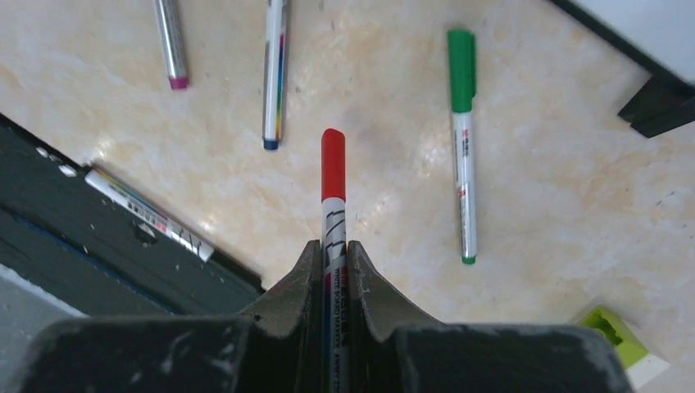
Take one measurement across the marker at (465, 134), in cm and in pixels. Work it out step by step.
Real size: about 13.9 cm
Opposite edges: (460, 30), (472, 263)
Apparent size = sqrt((472 - 460)^2 + (263 - 30)^2) = 233 px
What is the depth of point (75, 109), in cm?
21.8
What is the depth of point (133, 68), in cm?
20.4
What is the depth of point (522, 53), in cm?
18.3
